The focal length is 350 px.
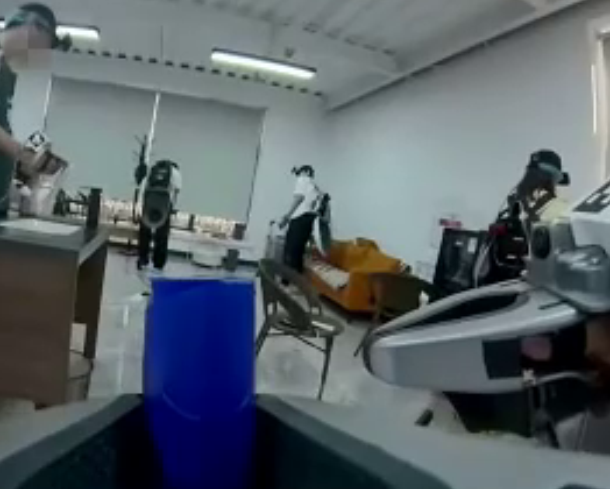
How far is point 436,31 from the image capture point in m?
3.283

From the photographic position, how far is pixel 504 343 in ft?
0.535

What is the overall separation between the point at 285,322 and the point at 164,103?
158.29 inches

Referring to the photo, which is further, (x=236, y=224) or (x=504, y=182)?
(x=236, y=224)

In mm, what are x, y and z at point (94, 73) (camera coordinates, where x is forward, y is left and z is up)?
(4017, 2858, 2462)

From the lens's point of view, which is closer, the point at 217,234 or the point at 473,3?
the point at 473,3

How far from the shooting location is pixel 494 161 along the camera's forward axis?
9.751ft

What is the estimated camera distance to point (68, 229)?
1173mm

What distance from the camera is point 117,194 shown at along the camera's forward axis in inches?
178.63

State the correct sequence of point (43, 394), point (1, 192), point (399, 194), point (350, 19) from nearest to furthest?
1. point (43, 394)
2. point (1, 192)
3. point (350, 19)
4. point (399, 194)

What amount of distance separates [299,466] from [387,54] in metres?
4.568

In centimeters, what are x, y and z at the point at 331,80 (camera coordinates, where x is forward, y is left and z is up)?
(491.9, -46.6, 235.5)

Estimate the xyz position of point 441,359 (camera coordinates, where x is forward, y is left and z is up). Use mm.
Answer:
(174, -68, -56)

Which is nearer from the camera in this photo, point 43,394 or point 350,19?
point 43,394

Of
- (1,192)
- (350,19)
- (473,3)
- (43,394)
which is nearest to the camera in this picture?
(43,394)

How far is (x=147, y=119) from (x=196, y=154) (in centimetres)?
88.0

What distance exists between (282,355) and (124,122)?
3.929m

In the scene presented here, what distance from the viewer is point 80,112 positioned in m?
4.079

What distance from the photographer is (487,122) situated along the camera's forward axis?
3.043m

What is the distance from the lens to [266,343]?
2588 millimetres

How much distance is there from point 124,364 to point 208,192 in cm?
369.9

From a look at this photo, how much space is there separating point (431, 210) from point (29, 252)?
3510 mm

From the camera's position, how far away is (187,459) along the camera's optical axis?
99 millimetres
